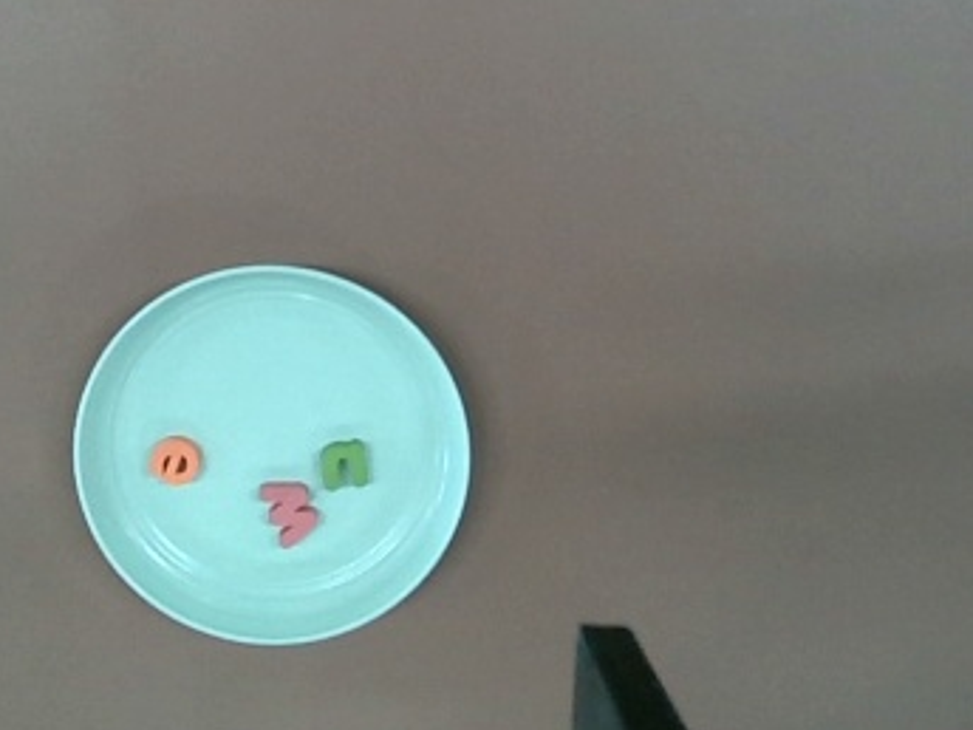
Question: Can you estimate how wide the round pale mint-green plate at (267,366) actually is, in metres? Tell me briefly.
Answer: The round pale mint-green plate at (267,366) is roughly 0.198m across.

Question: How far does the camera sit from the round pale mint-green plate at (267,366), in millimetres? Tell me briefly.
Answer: The range from the camera to the round pale mint-green plate at (267,366) is 560mm.

